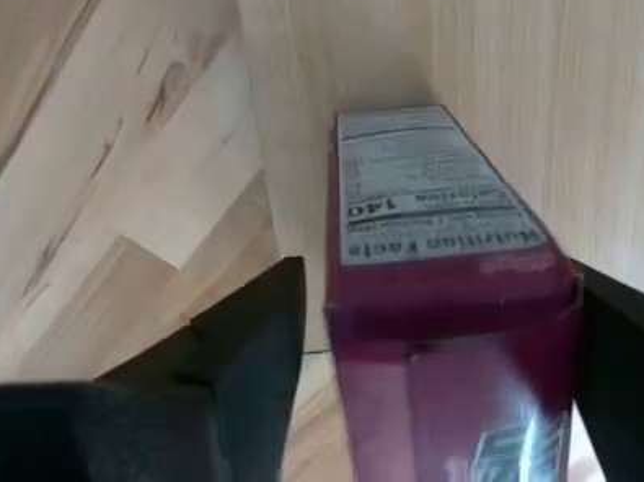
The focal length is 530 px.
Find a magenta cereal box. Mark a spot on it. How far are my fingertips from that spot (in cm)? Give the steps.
Where the fingertips would meet: pixel (436, 279), depth ≈ 10.9 cm
Magenta cereal box: pixel (449, 271), depth ≈ 8.4 cm
Ahead = object depth − fingertip depth = 8.4 − 10.9 = -2.5 cm
Right of the fingertips ≈ 0.0 cm
Down from the fingertips ≈ -0.6 cm
Straight-line distance = √(ahead² + right² + down²) = √((-2.5)² + 0.0² + (-0.6)²) = 2.6 cm
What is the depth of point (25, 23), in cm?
21.2
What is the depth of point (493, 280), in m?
0.082
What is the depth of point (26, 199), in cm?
24.1
